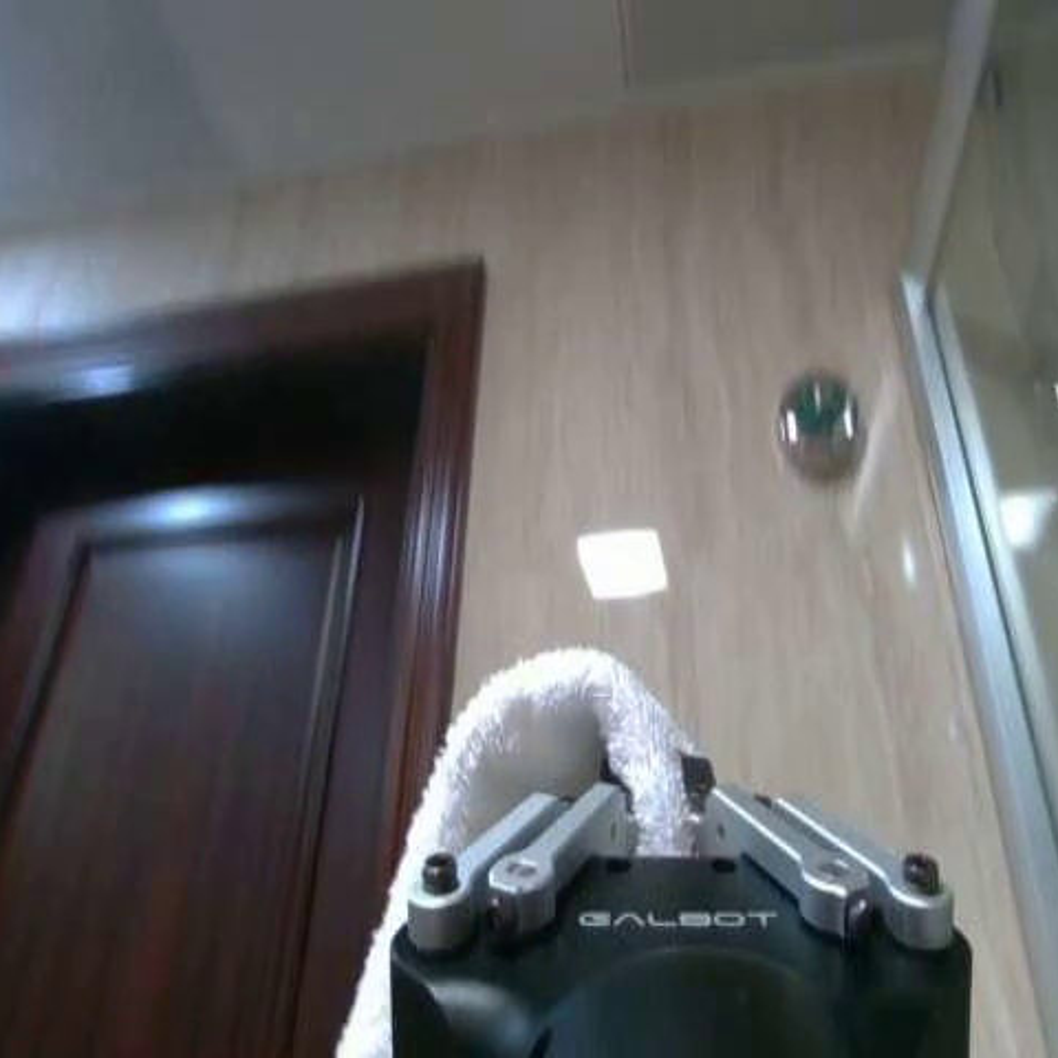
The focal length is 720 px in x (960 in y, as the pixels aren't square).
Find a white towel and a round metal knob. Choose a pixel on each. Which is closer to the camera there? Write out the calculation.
White towel: pixel (598, 704), depth ≈ 19.0 cm
Round metal knob: pixel (818, 413), depth ≈ 74.2 cm
Comparison: 19.0 < 74.2
Closer to the camera: white towel
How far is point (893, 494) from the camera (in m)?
0.727
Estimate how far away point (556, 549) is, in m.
0.761
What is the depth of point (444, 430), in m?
0.804
